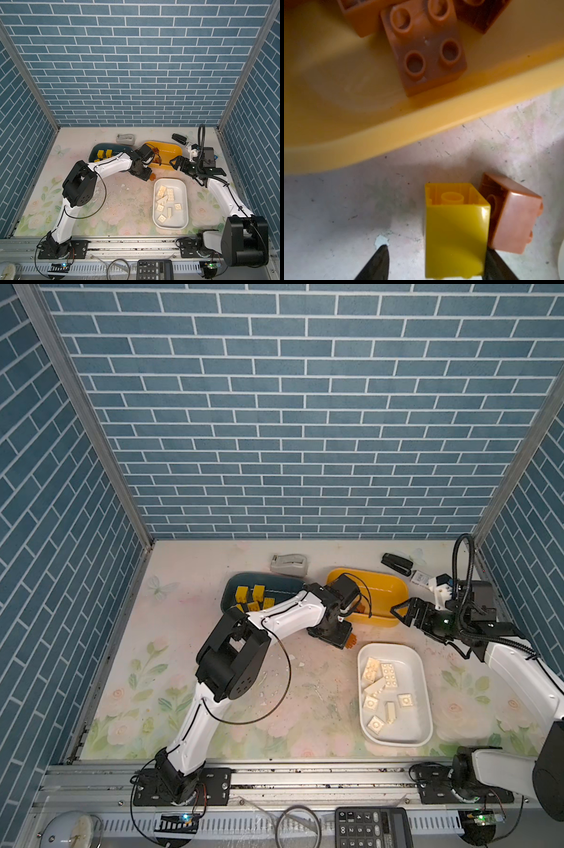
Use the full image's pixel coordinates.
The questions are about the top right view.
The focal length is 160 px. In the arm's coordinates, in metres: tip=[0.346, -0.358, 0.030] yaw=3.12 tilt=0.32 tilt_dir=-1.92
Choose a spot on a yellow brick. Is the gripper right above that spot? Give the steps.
Yellow brick: pixel (455, 232)
Going straight down, the gripper lands at: (433, 249)
Error right in the picture: about 0.009 m
Error up in the picture: about 0.018 m
Picture right, in the arm's axes = (cos(yaw), sin(yaw)) = (cos(3.12), sin(3.12)) = (-1.000, 0.022)
Picture up, in the arm's axes = (-sin(yaw), cos(yaw)) = (-0.022, -1.000)
Move = error right * picture right + error up * picture up = 0.009 * (-1.000, 0.022) + 0.018 * (-0.022, -1.000) = (-0.009, -0.018) m
Goal = tip + move = (0.346, -0.358) + (-0.009, -0.018) = (0.337, -0.376) m
Distance to move = sqrt((-0.009)^2 + (-0.018)^2) = 0.02012 m
Lined up (within 0.02 m)? 0.02012 >= 0.02, so no
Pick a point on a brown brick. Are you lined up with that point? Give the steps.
Brown brick: pixel (513, 215)
Going straight down, the gripper lands at: (433, 249)
Error right in the picture: about 0.039 m
Error up in the picture: about 0.024 m
Picture right, in the arm's axes = (cos(yaw), sin(yaw)) = (cos(3.12), sin(3.12)) = (-1.000, 0.022)
Picture up, in the arm's axes = (-sin(yaw), cos(yaw)) = (-0.022, -1.000)
Move = error right * picture right + error up * picture up = 0.039 * (-1.000, 0.022) + 0.024 * (-0.022, -1.000) = (-0.040, -0.023) m
Goal = tip + move = (0.346, -0.358) + (-0.040, -0.023) = (0.306, -0.381) m
Distance to move = sqrt((-0.040)^2 + (-0.023)^2) = 0.046 m
Lined up (within 0.02 m)? 0.046 >= 0.02, so no
